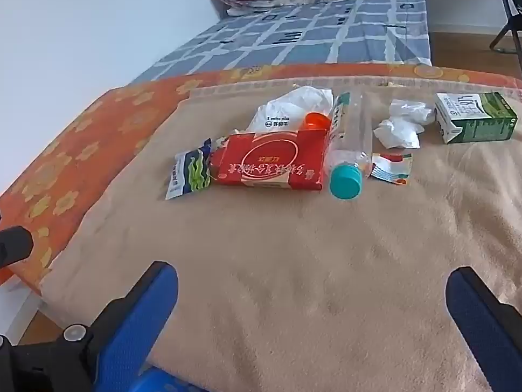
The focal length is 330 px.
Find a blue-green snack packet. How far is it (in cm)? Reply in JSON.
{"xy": [190, 172], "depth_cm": 43.4}
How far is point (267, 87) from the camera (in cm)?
62.7
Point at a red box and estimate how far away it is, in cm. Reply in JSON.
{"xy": [280, 160], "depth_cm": 40.5}
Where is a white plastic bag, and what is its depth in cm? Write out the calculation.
Location: (286, 111)
Edges: (247, 132), (331, 92)
Size in pixels = sqrt((331 - 247)^2 + (132 - 92)^2) = 93 px
Physical size ≈ 14.0 cm
Depth = focal length * physical size / size in pixels = 330 * 14.0 / 93 = 49.7 cm
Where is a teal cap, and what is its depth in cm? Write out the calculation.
Location: (346, 179)
Edges: (345, 163), (345, 199)
Size in pixels = 199 - 163 = 36 px
Physical size ≈ 3.7 cm
Depth = focal length * physical size / size in pixels = 330 * 3.7 / 36 = 33.9 cm
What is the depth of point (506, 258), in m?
0.277
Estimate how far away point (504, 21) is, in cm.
153.6
